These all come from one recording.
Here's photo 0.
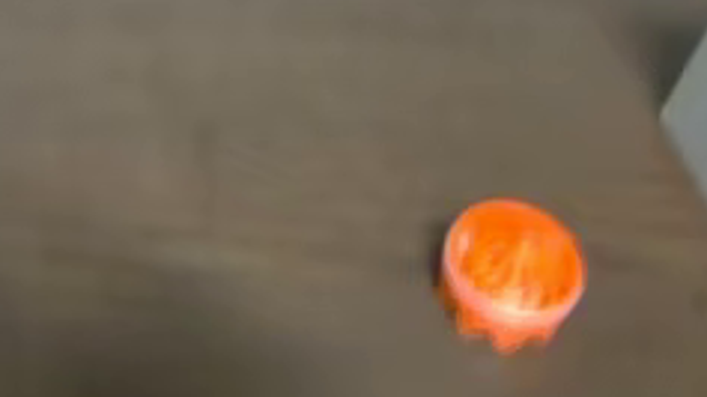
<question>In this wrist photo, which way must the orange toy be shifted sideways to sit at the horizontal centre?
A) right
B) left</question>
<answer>B</answer>
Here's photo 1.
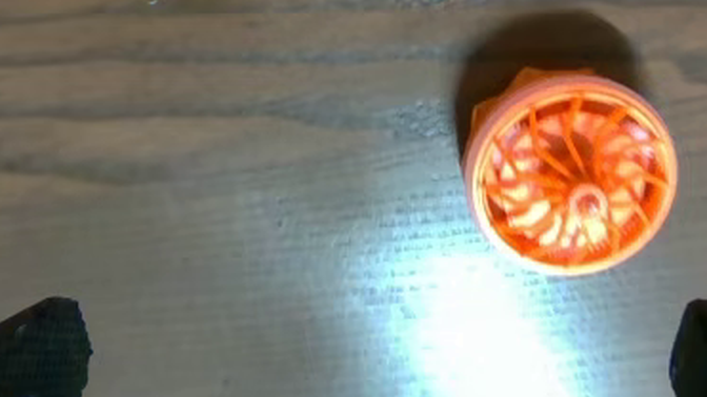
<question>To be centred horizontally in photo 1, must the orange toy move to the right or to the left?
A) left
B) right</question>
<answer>A</answer>
